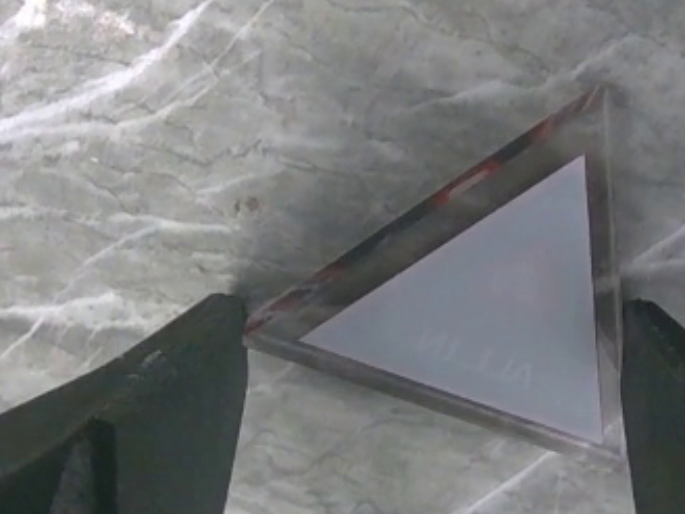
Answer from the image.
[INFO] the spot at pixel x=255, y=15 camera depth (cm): 13.1
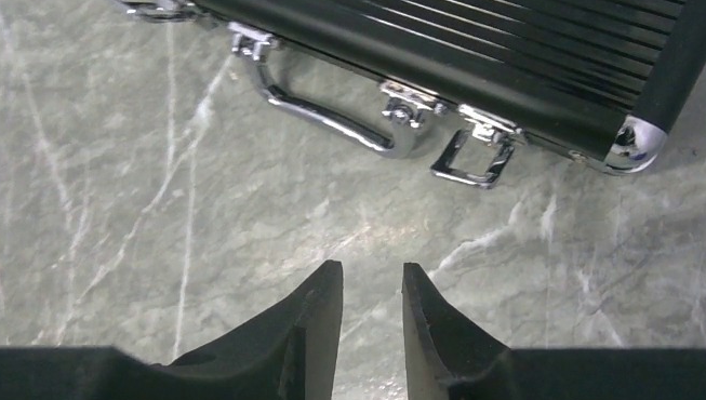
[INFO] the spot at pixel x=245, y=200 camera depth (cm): 29.2
